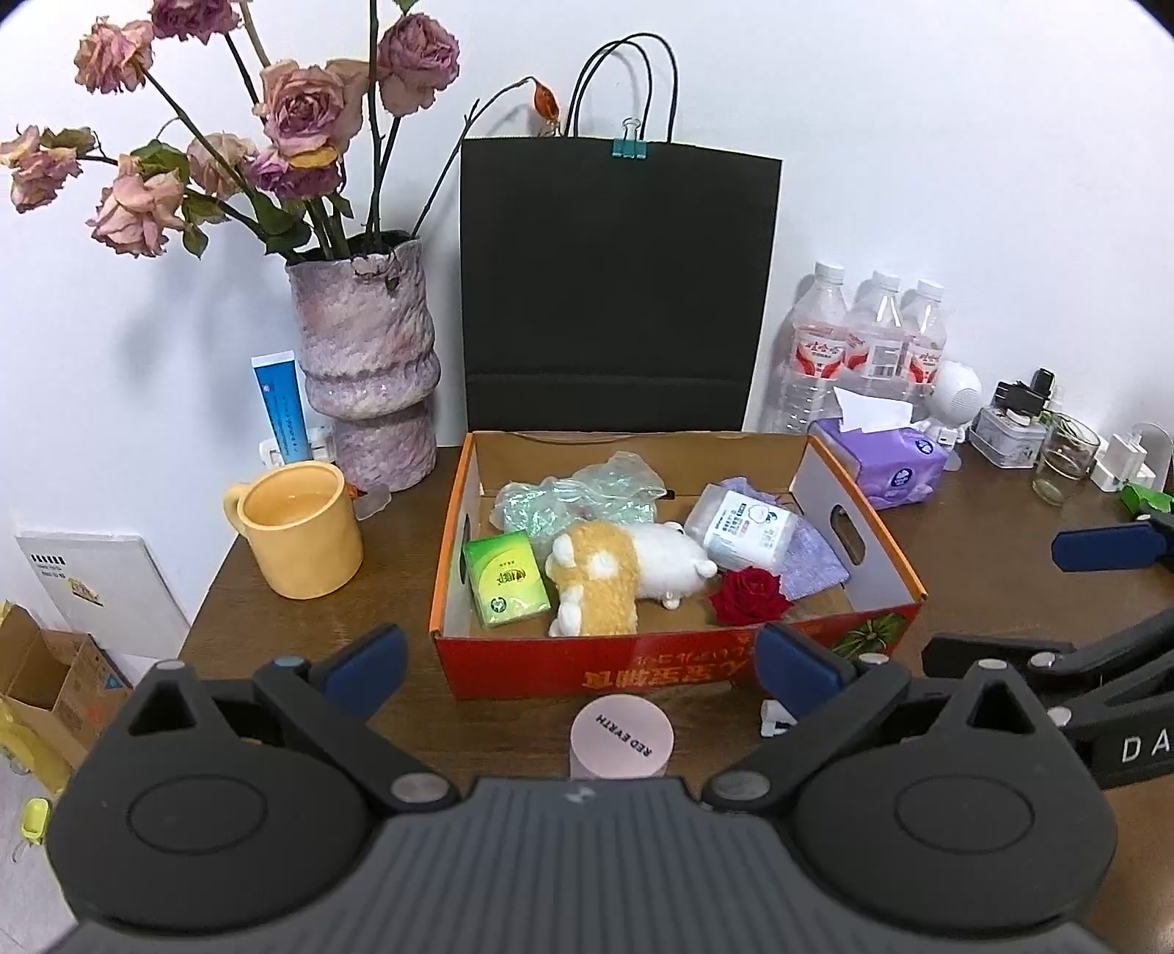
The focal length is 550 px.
Question: To be horizontally centred in the wrist-camera photo, does the yellow mug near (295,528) need to move right or left?
A: left B: right
Answer: B

Question: Looking at this image, is the yellow mug placed to the right or the left of the red cardboard box near (511,660)?
A: left B: right
Answer: A

Question: I need the yellow mug at the green packet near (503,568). Do I move it left or right in the picture?
A: left B: right
Answer: B

